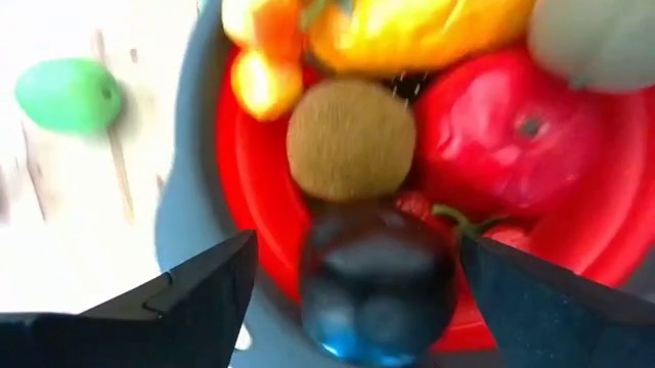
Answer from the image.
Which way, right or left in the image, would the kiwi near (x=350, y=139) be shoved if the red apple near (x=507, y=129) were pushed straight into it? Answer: Left.
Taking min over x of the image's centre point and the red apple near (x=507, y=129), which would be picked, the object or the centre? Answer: The centre.
